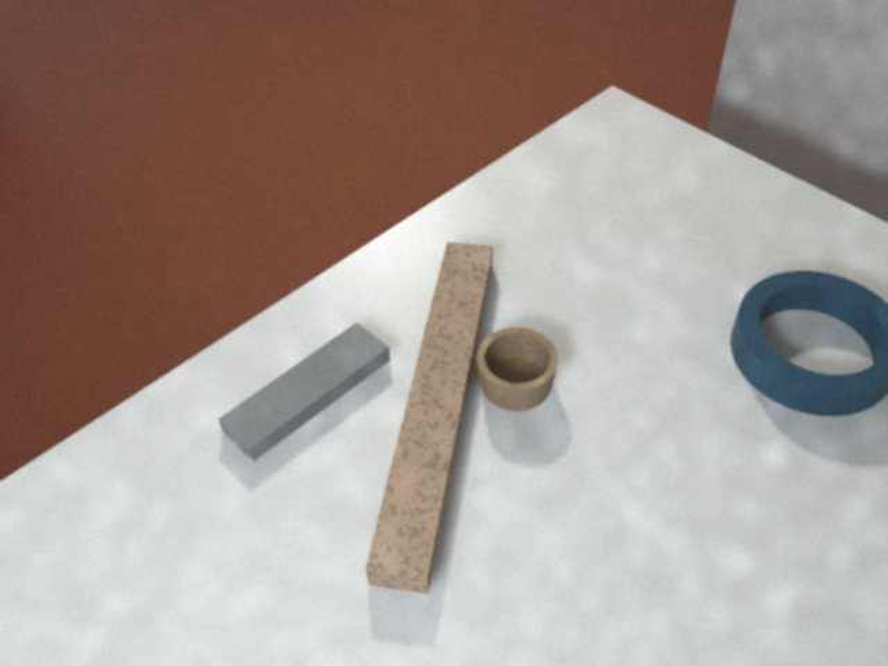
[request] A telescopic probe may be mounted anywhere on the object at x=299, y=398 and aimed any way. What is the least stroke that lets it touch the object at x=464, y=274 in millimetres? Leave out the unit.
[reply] 21
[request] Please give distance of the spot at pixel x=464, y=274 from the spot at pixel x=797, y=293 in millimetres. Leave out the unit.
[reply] 222
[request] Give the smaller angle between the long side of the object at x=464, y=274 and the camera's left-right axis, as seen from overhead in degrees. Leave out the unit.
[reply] 80
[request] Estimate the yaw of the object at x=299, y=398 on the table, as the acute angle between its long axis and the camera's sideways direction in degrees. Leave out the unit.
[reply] 44
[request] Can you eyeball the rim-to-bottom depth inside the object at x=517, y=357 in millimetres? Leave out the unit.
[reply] 22
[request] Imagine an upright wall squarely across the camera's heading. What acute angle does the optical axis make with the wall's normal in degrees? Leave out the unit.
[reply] 48
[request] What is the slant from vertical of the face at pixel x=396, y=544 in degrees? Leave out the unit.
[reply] 90
